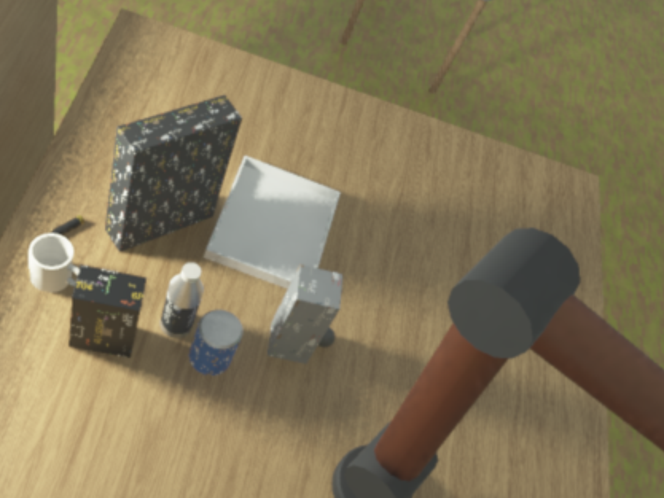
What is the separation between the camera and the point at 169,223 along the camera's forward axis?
1.490m

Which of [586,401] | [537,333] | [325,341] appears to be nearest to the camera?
[537,333]

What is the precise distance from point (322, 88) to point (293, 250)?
47.7 centimetres

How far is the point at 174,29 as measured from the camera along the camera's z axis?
183.9cm

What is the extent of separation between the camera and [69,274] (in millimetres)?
1372

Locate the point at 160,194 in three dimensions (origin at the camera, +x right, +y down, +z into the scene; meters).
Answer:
(-0.298, -0.094, 1.390)

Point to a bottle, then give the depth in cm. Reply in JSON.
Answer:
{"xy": [182, 301], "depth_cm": 130.3}

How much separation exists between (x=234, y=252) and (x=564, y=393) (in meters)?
0.700

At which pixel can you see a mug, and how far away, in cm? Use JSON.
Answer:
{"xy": [51, 256], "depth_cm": 140.5}

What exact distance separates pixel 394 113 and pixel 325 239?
45.4cm

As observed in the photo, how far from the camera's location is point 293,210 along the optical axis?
1.640 metres

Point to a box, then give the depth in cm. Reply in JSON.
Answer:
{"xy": [169, 171], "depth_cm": 134.8}

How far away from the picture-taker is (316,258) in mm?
1589

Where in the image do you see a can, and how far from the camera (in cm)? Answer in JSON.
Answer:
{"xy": [215, 342], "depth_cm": 129.5}

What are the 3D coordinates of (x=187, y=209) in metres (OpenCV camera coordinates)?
(-0.269, -0.074, 1.487)

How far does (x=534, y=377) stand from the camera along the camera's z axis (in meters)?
1.589

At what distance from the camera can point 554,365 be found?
0.929 m

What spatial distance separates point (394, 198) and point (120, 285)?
70.6 cm

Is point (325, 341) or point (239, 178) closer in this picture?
point (325, 341)

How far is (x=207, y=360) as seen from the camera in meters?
1.332

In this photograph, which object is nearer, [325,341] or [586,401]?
[325,341]
